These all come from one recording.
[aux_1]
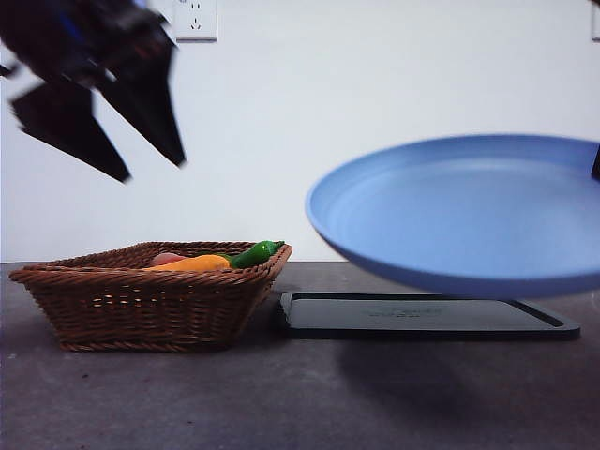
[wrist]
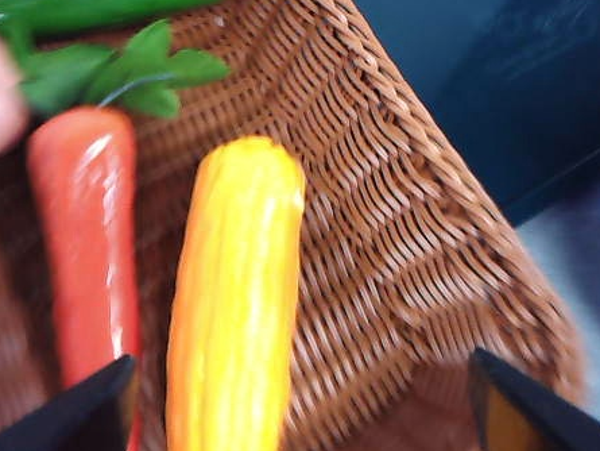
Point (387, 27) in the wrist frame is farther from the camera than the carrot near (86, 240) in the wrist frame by 97 mm.
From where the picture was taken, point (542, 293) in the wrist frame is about 220 mm away.
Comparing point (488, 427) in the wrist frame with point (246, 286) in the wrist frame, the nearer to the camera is point (488, 427) in the wrist frame.
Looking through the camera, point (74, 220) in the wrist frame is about 225 mm away.
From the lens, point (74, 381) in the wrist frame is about 219 mm away.
